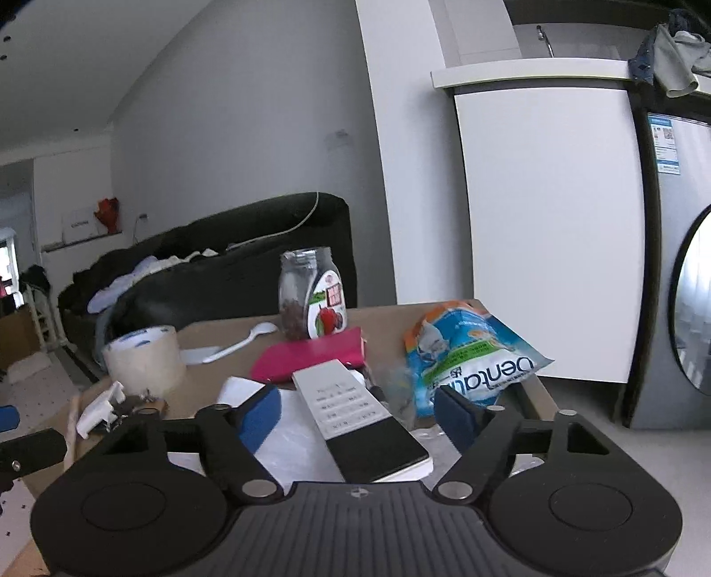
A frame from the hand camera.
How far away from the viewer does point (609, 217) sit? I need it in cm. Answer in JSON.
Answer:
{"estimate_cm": 58.2}
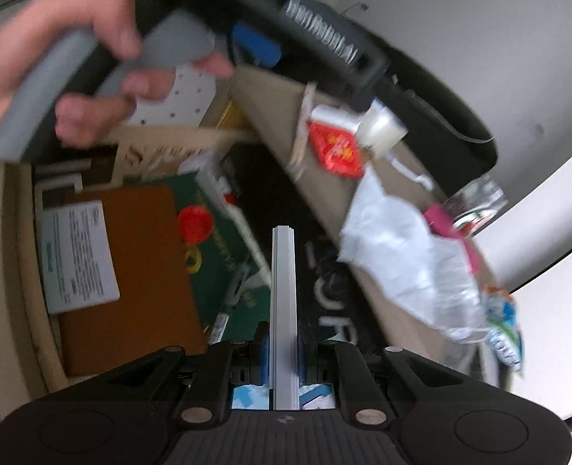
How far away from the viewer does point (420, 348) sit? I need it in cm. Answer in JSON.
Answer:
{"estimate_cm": 18.0}
